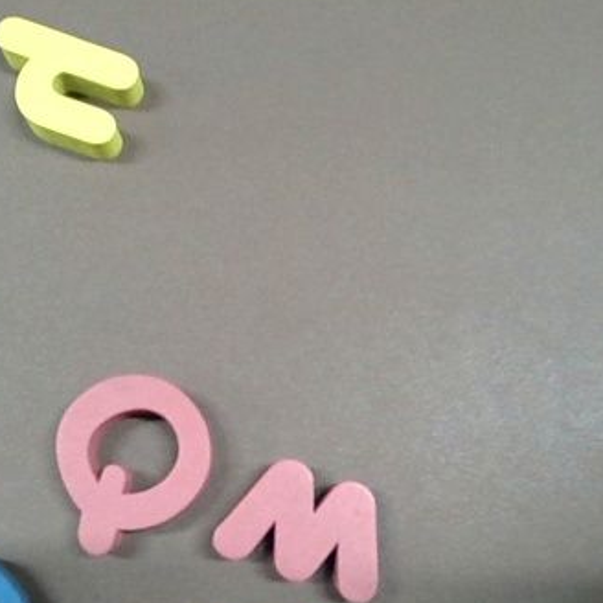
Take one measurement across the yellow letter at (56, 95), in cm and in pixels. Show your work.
Physical size ≈ 2.4 cm
Opposite edges: (42, 137), (77, 39)
Size in the image = √((77 − 42)² + (137 − 39)²) = 104 px
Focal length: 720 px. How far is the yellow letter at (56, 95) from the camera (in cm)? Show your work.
Depth = focal length × physical size ÷ size in the image = 720 × 2.4 ÷ 104 = 16.6 cm
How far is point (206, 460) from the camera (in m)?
0.150
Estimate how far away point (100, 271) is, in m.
0.162
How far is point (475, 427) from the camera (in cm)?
16.3
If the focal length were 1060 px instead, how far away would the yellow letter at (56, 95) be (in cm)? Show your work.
Depth = focal length × physical size ÷ size in the image = 1060 × 2.4 ÷ 104 = 24.5 cm
